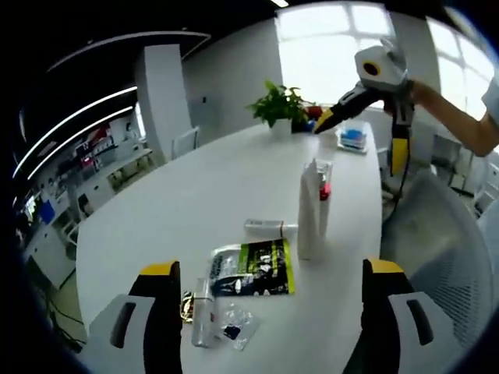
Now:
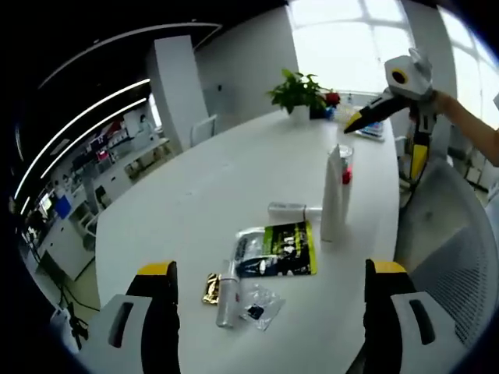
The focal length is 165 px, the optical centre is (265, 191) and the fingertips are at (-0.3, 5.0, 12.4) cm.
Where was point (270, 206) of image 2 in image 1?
[246, 223]
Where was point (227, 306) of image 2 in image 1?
[202, 326]
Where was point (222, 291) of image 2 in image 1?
[196, 310]
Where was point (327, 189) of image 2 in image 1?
[302, 205]
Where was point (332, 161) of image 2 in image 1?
[307, 177]
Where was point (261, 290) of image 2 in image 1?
[237, 309]
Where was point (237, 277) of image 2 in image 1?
[212, 296]
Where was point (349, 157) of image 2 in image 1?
[327, 171]
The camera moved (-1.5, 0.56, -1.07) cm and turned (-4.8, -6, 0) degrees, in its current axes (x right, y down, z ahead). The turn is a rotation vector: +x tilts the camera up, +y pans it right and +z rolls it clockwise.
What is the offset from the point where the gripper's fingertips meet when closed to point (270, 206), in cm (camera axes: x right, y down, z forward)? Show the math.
Same point in image 1: (246, 223)
Lens distortion: small
With the camera's turn undone = (246, 223) rotated by (4.8, 6, 0) degrees = (264, 209)
Shift in x = 264 − 270 = -6 px, too small to triangulate
Estimated depth ≈ 36.6 cm
Right of the camera ≈ 1.0 cm
Down from the camera ≈ 3.2 cm
From the fingertips = (right, down, depth) − fingertips = (1.0, 3.2, 36.6) − (-0.3, 5.0, 12.4) = (1.3, -1.8, 24.2) cm
Between the fingers? no
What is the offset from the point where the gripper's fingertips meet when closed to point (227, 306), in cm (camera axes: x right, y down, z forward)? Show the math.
Same point in image 1: (202, 326)
Lens distortion: too large to triangulate
Estimated depth ≈ 19.8 cm
Right of the camera ≈ -5.7 cm
Down from the camera ≈ 17.1 cm
From the fingertips = (right, down, depth) − fingertips = (-5.7, 17.1, 19.8) − (-0.3, 5.0, 12.4) = (-5.4, 12.1, 7.4) cm
Between the fingers? no
